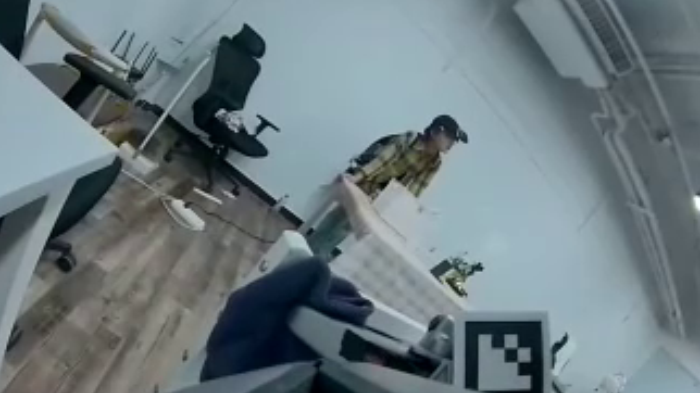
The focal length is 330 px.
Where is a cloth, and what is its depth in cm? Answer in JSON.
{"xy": [266, 318], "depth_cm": 24.5}
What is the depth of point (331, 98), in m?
2.70
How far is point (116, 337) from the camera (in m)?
0.94
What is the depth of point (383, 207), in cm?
178.0
